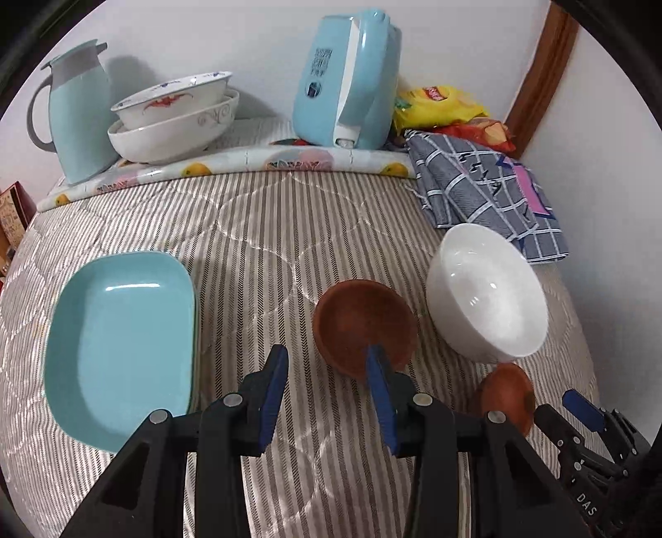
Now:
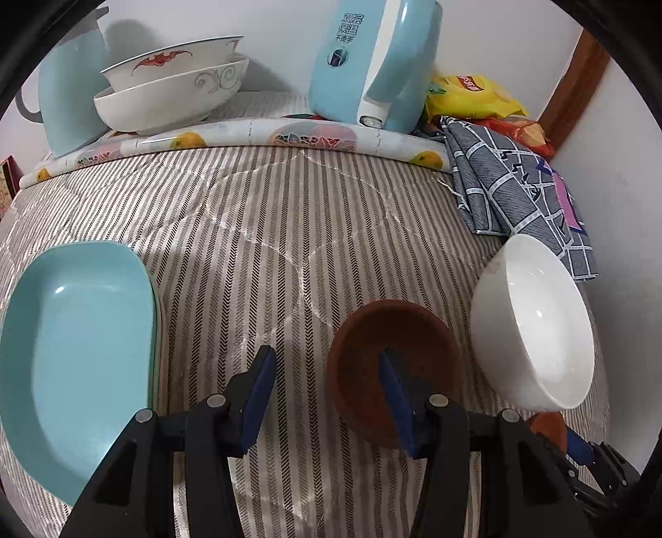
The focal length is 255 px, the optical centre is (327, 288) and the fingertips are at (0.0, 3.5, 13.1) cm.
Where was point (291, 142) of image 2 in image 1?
[280, 167]
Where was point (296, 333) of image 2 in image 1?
[292, 310]
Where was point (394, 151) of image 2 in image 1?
[365, 166]
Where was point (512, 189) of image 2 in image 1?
[465, 187]
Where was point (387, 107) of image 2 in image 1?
[357, 129]
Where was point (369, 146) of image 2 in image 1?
[343, 165]
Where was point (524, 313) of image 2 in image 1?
[478, 288]
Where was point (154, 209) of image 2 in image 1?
[176, 227]
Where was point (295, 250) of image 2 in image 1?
[288, 252]
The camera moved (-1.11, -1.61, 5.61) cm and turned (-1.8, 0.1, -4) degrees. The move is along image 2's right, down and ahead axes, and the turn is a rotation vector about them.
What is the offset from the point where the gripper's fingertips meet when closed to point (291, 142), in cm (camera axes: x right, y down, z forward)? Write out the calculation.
Match in image 1: (280, 167)
Lens distortion: too large to triangulate
Estimated depth ≈ 21.1 cm
Right of the camera ≈ -3.4 cm
Down from the camera ≈ -13.7 cm
From the fingertips = (right, down, depth) − fingertips = (-3.4, -13.7, 21.1) − (0.0, 3.5, 13.1) = (-3.4, -17.2, 8.0) cm
Would the fingertips close on that exact spot? no
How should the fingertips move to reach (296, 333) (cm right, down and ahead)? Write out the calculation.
Match in image 1: (292, 310)
Lens distortion: small
With the camera's turn undone = (292, 310) rotated by (1.8, -0.1, 4) degrees = (290, 299)
Disparity in y = 299 − 333 = -34 px
Pixels from centre = 299 − 288 = 11 px
Depth = (focal length × move down − pixels from centre × move ahead) ÷ disparity = (255 × (-1.61) − 11 × 5.61) ÷ (-34) = (-410.55 − 61.71) ÷ (-34) = -472.26 ÷ (-34) = 13.9 cm
Right of the camera = (x − centre x) × depth ÷ focal length = (296 − 327) × 13.9 ÷ 255 = -1.7 cm
Down from the camera = (y − centre y) × depth ÷ focal length = (333 − 288) × 13.9 ÷ 255 = 2.5 cm
From the fingertips = (right, down, depth) − fingertips = (-1.7, 2.5, 13.9) − (0.0, 3.5, 13.1) = (-1.7, -1.0, 0.8) cm
Would the fingertips close on that exact spot? maybe
